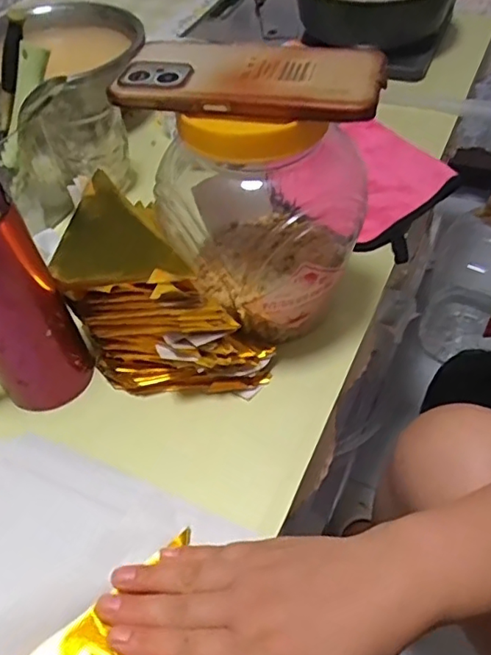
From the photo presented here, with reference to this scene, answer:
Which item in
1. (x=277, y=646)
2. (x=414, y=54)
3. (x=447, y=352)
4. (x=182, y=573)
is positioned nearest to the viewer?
(x=277, y=646)

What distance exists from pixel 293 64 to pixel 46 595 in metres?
0.353

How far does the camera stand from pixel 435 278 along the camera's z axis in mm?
1090

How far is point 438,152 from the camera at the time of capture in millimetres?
760

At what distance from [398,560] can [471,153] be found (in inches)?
44.50

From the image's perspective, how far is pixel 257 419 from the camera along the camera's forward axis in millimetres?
425

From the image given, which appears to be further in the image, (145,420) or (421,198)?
(421,198)

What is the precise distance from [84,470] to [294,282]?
0.634 ft

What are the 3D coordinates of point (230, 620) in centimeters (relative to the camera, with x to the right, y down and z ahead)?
(-0.8, 15.2, 29.3)

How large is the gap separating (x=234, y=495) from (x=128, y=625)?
11.6cm

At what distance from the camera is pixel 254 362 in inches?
17.00

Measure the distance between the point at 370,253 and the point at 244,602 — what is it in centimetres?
33.2

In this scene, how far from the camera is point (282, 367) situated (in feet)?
1.469

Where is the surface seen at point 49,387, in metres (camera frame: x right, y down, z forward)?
(-0.149, 0.045, 0.441)

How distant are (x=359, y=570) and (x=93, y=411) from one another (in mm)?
244

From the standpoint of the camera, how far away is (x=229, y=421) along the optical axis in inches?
16.69

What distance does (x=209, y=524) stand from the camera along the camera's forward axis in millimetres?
365

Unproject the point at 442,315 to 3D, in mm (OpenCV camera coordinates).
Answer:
(371, -22, 1053)

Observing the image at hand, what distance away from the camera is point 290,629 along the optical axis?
281 mm

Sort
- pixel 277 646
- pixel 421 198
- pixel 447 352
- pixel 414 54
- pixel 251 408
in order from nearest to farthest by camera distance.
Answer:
pixel 277 646
pixel 251 408
pixel 421 198
pixel 414 54
pixel 447 352

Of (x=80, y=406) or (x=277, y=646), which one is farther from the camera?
(x=80, y=406)

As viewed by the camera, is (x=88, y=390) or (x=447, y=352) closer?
(x=88, y=390)

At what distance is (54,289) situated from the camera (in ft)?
1.320
